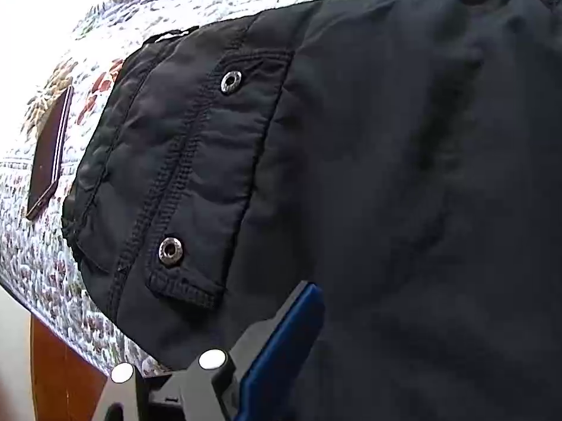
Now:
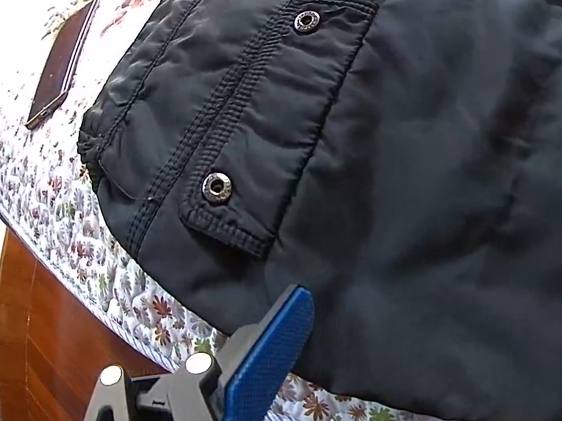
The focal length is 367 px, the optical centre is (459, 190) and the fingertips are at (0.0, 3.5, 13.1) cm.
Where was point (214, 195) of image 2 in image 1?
[168, 259]
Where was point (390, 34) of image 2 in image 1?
[306, 76]
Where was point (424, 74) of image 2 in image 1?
[341, 108]
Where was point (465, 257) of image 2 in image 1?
[405, 283]
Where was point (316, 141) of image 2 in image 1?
[250, 193]
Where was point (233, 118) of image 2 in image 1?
[180, 186]
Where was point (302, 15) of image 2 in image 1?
[226, 77]
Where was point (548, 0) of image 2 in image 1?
[466, 2]
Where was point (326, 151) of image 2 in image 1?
[259, 201]
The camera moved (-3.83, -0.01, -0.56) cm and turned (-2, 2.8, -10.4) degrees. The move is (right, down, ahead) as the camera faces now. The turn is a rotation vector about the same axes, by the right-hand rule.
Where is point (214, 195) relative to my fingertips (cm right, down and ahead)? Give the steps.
Match in image 1: (168, 259)
Lens distortion: too large to triangulate
Estimated depth ≈ 12.3 cm
Right of the camera ≈ -9.8 cm
Down from the camera ≈ 0.2 cm
Offset = (right, down, depth) − fingertips = (-9.8, 0.2, 12.3) − (0.0, 3.5, 13.1) = (-9.8, -3.3, -0.8) cm
Is that point where the fingertips would close? no
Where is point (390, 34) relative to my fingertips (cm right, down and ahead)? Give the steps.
Match in image 1: (306, 76)
Lens distortion: too large to triangulate
Estimated depth ≈ 16.3 cm
Right of the camera ≈ -3.3 cm
Down from the camera ≈ -7.5 cm
Offset = (right, down, depth) − fingertips = (-3.3, -7.5, 16.3) − (0.0, 3.5, 13.1) = (-3.3, -11.0, 3.2) cm
Is that point where the fingertips would close? no
